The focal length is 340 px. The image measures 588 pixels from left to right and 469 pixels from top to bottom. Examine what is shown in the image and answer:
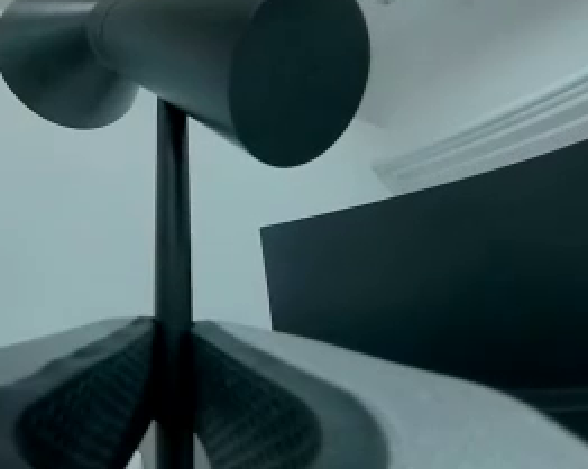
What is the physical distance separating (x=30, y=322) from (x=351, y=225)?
1.318 m

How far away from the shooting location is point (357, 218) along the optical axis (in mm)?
456

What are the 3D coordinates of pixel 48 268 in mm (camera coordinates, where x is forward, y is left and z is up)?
(1168, 982, -187)

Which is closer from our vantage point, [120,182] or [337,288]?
[337,288]

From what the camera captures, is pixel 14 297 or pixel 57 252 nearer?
pixel 14 297

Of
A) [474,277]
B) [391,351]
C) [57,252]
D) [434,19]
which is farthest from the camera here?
[434,19]

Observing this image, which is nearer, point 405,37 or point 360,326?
point 360,326

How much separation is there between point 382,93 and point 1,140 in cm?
327.9

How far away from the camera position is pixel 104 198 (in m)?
1.373

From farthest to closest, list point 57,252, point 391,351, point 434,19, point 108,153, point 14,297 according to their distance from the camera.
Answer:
point 434,19, point 108,153, point 57,252, point 14,297, point 391,351

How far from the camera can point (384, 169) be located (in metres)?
3.036

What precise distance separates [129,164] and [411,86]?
2712 mm

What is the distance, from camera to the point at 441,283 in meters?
0.394

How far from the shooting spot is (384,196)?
300.8cm

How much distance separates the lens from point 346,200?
2.618m

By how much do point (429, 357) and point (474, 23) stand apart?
3.255 m

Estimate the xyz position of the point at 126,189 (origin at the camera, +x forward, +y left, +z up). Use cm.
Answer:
(145.8, 77.6, 19.4)

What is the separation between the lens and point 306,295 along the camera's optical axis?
524 millimetres

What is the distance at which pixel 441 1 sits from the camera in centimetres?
268.4

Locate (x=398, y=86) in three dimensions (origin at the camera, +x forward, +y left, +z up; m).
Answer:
(3.192, -1.066, 1.356)

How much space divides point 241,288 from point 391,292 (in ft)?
4.856

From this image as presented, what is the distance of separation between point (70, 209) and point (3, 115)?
0.553 meters

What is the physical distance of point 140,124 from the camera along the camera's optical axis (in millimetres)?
1548
